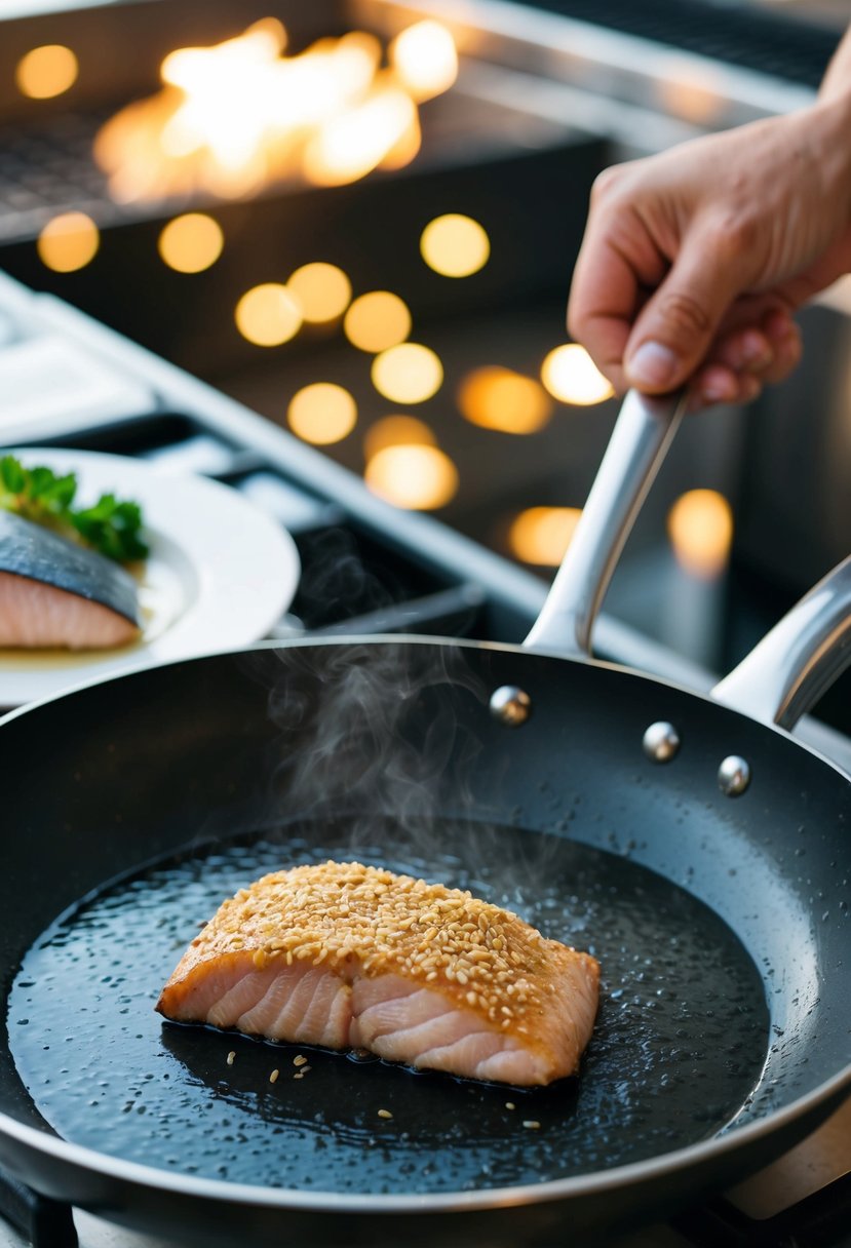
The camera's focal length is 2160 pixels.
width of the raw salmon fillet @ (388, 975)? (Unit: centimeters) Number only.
5.1
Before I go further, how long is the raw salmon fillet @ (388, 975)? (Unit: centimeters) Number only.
11.8
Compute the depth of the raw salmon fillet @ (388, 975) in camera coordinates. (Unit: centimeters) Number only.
62.5
